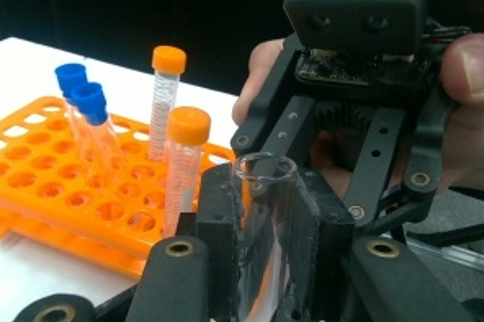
<question>Suppose the photo is turned upside down. Does the orange cap at pixel <190, 120> end up nearer the bottom than the orange-capped tube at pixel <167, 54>?</question>
<answer>no</answer>
<question>The orange rack at pixel <12, 174> lands on which side, left or right, if the image is flipped top-to-bottom?</question>
<answer>left</answer>
<question>If the photo is rotated 90 degrees clockwise, which ends up farther right: the orange-capped tube or the orange cap at pixel <190, 120>?</question>
<answer>the orange-capped tube</answer>
